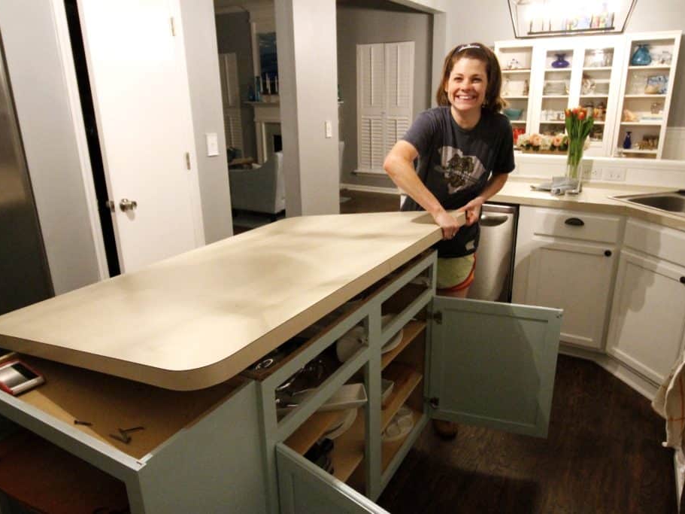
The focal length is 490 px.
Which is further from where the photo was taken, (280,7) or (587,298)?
(280,7)

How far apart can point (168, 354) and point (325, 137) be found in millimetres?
2848

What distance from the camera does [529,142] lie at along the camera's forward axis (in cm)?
324

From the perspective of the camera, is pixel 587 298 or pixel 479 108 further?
pixel 587 298

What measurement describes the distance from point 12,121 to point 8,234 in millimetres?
422

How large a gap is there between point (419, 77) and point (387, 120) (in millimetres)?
728

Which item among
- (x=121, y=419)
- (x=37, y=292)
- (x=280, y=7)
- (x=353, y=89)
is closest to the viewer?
(x=121, y=419)

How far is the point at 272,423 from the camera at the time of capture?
97 centimetres

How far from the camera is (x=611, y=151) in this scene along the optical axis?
5.70m

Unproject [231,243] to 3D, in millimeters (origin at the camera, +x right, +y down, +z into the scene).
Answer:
(-334, -41, 1497)

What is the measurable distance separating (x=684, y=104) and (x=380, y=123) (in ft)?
12.2

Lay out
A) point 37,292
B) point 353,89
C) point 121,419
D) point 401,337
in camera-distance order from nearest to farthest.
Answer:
point 121,419
point 401,337
point 37,292
point 353,89

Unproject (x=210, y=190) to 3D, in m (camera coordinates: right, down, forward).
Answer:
(-0.72, -0.36, 2.71)

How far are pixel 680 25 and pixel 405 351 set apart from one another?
5638mm

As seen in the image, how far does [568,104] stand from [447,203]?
4901 millimetres

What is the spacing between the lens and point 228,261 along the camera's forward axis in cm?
131

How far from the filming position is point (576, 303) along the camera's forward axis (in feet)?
8.55

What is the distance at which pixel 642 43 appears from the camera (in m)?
5.40

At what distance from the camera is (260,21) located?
7167 millimetres

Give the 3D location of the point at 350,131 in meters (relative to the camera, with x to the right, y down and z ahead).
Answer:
(0.13, -1.90, 7.48)

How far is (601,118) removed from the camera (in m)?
5.78

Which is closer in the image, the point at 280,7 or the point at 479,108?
the point at 479,108

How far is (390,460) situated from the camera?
1.63 metres
